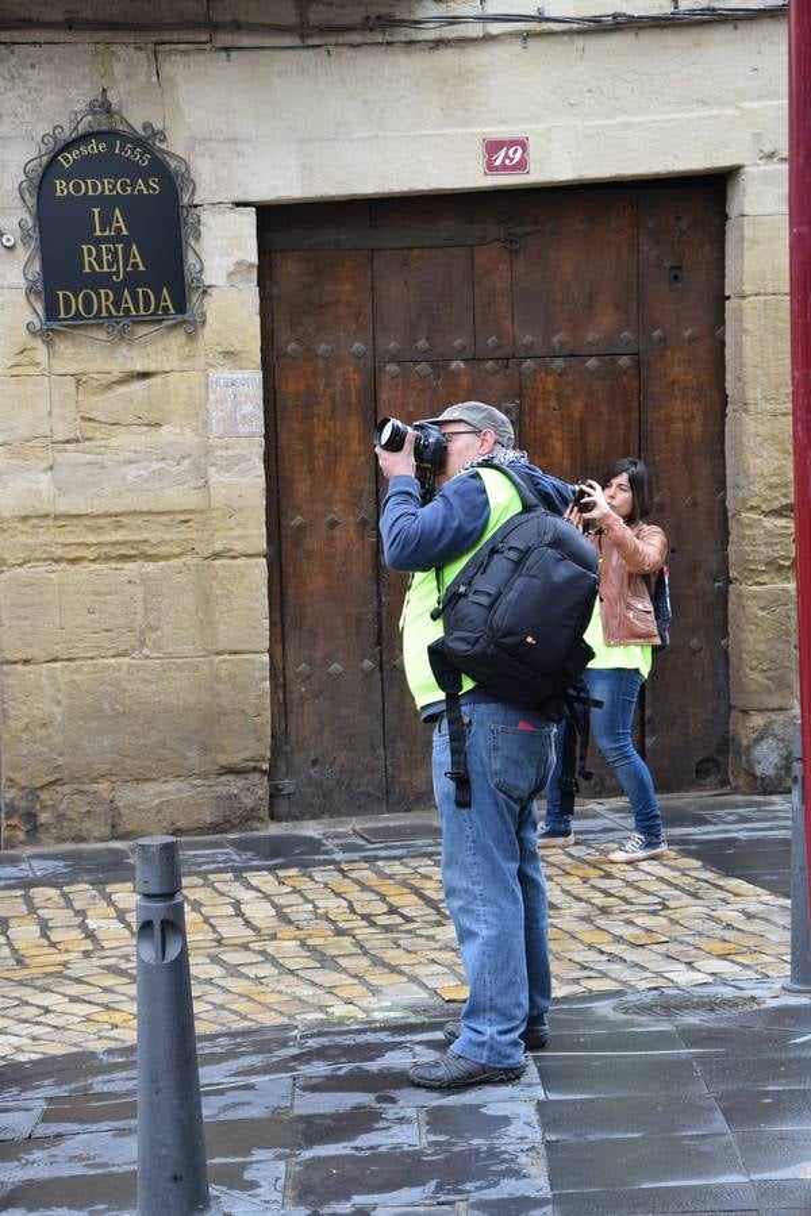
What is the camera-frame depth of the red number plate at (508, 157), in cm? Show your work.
Edge pixels: (482, 156), (529, 156)
Physical span parallel to the image plane: about 21.3 cm
Span in the image = 529 - 482 = 47 px
Focal length: about 1880 px
Depth = focal length * physical span / span in the image = 1880 * 21.3 / 47 = 852.0 cm
